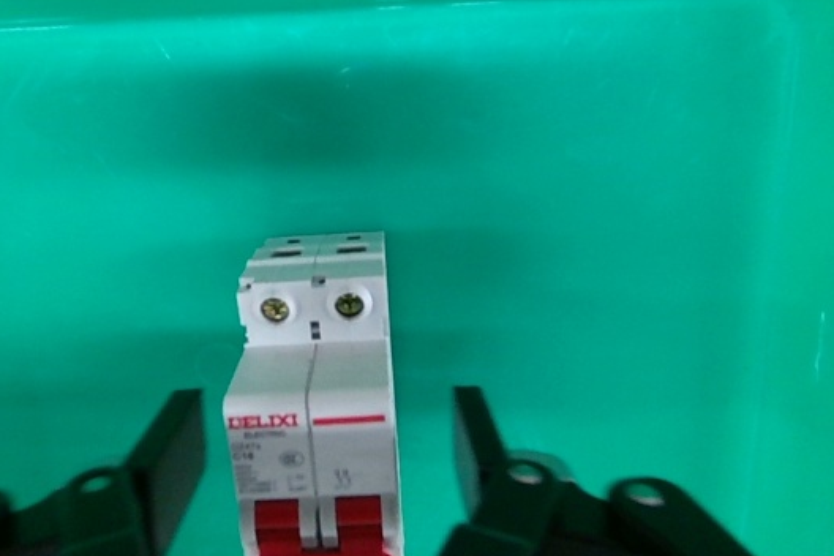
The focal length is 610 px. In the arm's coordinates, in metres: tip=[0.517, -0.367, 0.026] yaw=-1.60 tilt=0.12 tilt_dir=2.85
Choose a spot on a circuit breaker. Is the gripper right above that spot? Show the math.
Circuit breaker: pixel (313, 401)
Going straight down, the gripper lands at: (326, 412)
Gap right in the picture ≈ 0.000 m
Gap up in the picture ≈ 0.023 m
Picture right, in the arm's axes = (cos(yaw), sin(yaw)) = (cos(-1.60), sin(-1.60)) = (-0.029, -1.000)
Picture up, in the arm's axes = (-sin(yaw), cos(yaw)) = (1.000, -0.029)
Move = gap right × picture right + gap up × picture up = 0.000 × (-0.029, -1.000) + 0.023 × (1.000, -0.029) = (0.023, -0.001) m
Goal = tip + move = (0.517, -0.367) + (0.023, -0.001) = (0.540, -0.368) m
Length of the move = √(0.023² + (-0.001)²) = 0.023 m
Lined up (within 0.02 m)? 0.023 ≥ 0.02, so no
